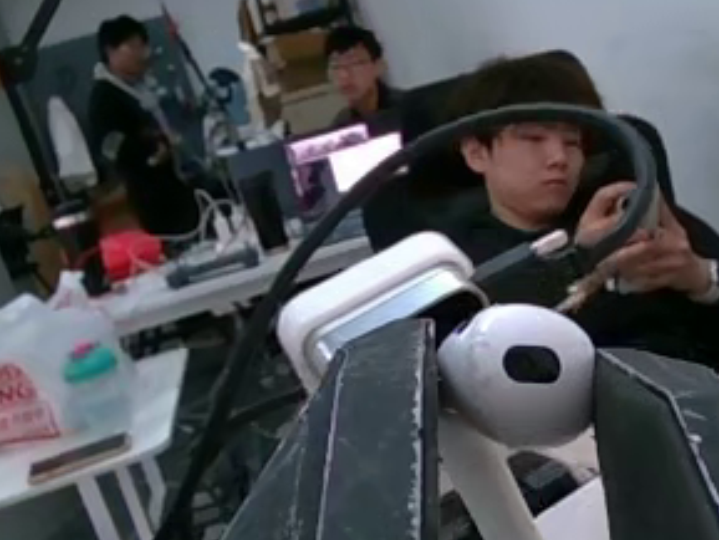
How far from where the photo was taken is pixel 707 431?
7.2 centimetres

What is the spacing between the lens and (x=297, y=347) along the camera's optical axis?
0.204m

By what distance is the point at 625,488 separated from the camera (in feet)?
0.275

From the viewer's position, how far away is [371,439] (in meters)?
0.072

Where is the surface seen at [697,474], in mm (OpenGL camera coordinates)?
(24, -15, -68)

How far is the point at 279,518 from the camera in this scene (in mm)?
66

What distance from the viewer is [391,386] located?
8.0cm

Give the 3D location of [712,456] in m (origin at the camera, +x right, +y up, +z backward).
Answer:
(0.026, -0.014, -0.070)

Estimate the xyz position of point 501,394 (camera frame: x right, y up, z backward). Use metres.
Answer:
(0.014, -0.012, -0.098)

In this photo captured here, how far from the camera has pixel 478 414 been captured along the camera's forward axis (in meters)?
0.100

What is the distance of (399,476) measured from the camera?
0.221 ft

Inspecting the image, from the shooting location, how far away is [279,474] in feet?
0.233
